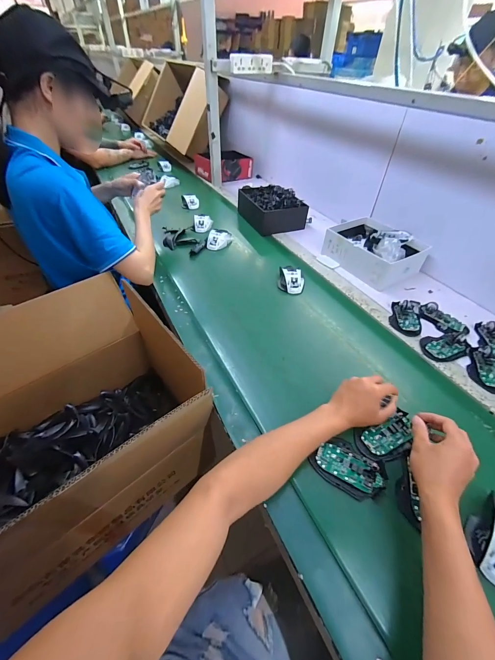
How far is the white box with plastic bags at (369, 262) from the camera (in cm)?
84.0
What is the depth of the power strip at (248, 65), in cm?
103.8
